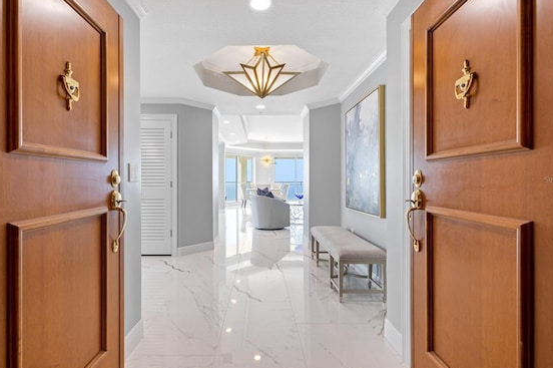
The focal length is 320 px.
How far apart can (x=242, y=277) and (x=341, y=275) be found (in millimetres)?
1226

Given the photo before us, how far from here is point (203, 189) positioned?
4.91 metres

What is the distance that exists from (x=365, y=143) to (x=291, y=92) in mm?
1285

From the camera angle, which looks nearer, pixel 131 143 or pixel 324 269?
pixel 131 143

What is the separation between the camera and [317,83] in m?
4.01

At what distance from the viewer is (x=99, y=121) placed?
1.19 metres

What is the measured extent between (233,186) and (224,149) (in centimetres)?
260

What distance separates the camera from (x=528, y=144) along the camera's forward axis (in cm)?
82

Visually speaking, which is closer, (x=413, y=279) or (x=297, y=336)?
(x=413, y=279)

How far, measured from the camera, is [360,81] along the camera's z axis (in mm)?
3761

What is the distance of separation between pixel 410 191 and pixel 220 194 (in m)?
9.65

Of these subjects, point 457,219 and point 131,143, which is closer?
point 457,219

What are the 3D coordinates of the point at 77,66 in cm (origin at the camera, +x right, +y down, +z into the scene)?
(-68, -40, 105)

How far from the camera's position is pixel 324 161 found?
4950 mm

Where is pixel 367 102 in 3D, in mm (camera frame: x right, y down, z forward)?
(993, -898, 3550)

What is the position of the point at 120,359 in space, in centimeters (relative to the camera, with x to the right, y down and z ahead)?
(-69, 78, 138)

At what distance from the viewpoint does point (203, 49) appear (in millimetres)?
2812

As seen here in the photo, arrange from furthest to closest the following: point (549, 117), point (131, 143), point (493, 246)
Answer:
point (131, 143) > point (493, 246) > point (549, 117)

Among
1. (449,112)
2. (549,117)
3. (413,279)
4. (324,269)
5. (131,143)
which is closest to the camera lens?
(549,117)

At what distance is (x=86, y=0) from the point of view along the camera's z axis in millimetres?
1083

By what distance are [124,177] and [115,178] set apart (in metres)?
0.66

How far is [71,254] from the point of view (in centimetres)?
104

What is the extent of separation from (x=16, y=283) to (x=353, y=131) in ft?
12.5
